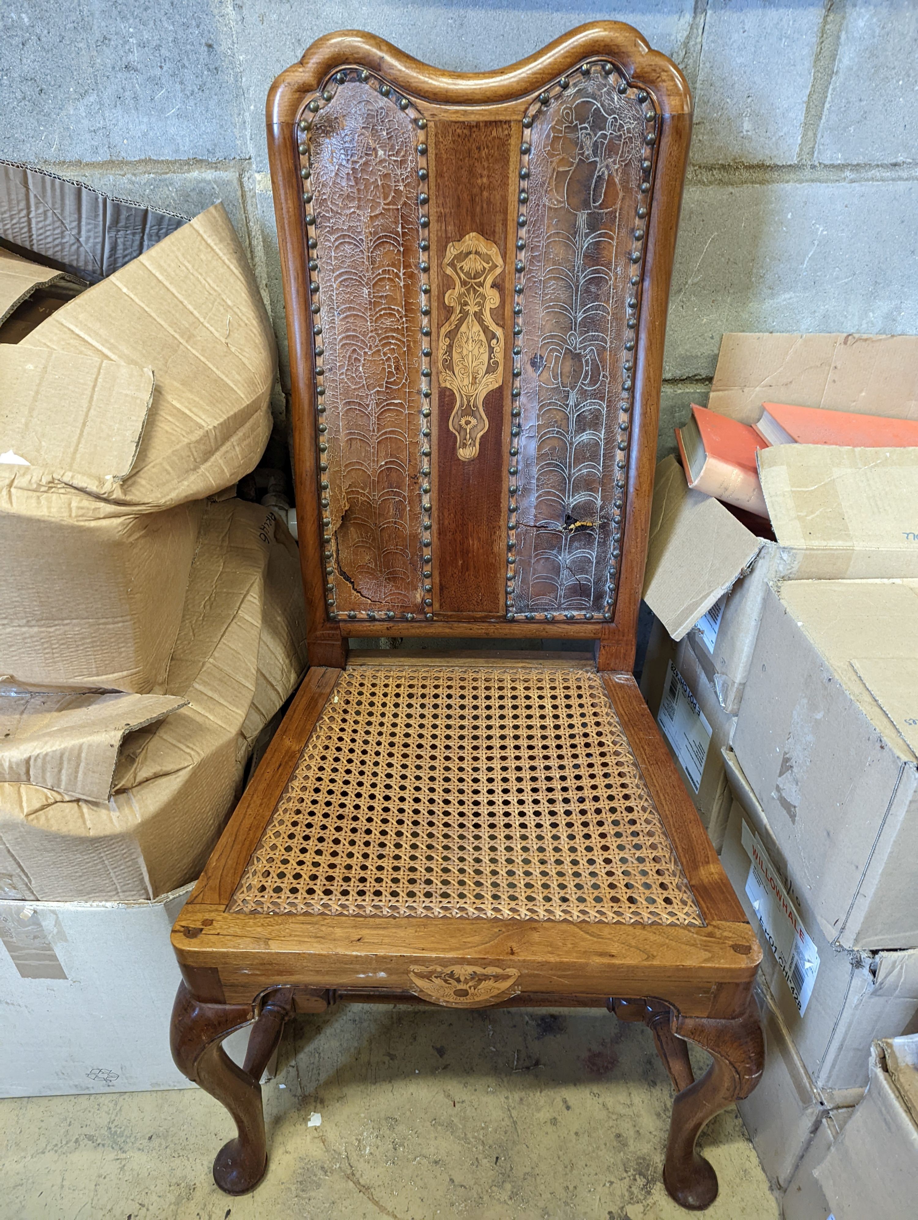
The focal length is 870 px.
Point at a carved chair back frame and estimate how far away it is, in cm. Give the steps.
Location: (478, 334)
Edges: (468, 632), (483, 76)
Span in pixels = sqrt((483 - 468)^2 + (632 - 76)^2) = 556 px
Physical span: about 54.7 cm
Depth = focal length * physical span / span in pixels = 870 * 54.7 / 556 = 85.6 cm
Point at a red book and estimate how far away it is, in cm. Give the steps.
Location: (722, 459)
Edges: (691, 408), (763, 516)
Span in pixels = sqrt((763 - 691)^2 + (516 - 408)^2) = 130 px
Physical span: about 13.8 cm
Depth = focal length * physical span / span in pixels = 870 * 13.8 / 130 = 92.4 cm
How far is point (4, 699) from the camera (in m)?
0.778
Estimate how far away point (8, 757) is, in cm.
73.4
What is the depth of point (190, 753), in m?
0.808
